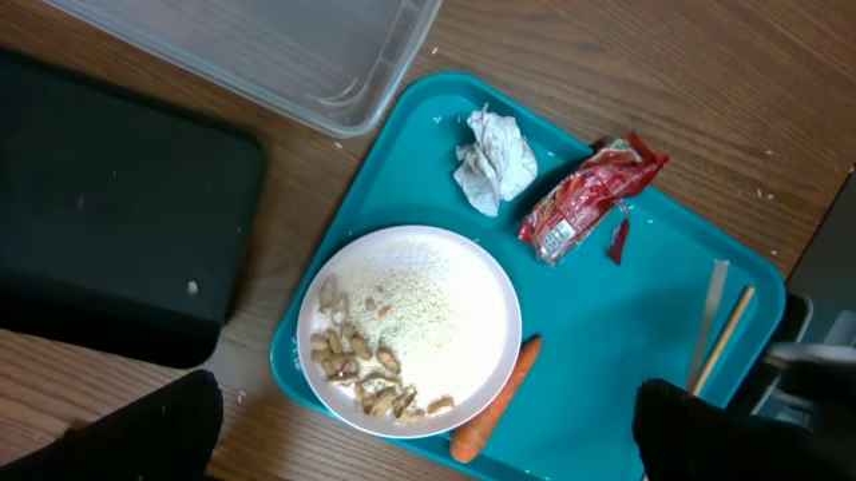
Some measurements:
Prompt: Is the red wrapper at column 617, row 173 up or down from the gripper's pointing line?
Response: Down

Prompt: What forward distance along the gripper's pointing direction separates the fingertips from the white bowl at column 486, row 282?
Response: 0.245 metres

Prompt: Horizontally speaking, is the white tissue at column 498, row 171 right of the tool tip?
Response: Yes

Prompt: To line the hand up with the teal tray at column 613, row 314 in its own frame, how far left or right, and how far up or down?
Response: Right: 0.170 metres / down: 0.165 metres

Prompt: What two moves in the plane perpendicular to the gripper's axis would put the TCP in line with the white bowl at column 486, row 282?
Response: Right: 0.048 metres / down: 0.121 metres

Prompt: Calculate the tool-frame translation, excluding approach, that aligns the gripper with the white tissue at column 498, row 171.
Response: Right: 0.052 metres / down: 0.024 metres

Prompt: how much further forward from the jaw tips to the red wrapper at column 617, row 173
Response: 0.270 metres

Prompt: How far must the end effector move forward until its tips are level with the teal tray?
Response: 0.260 metres

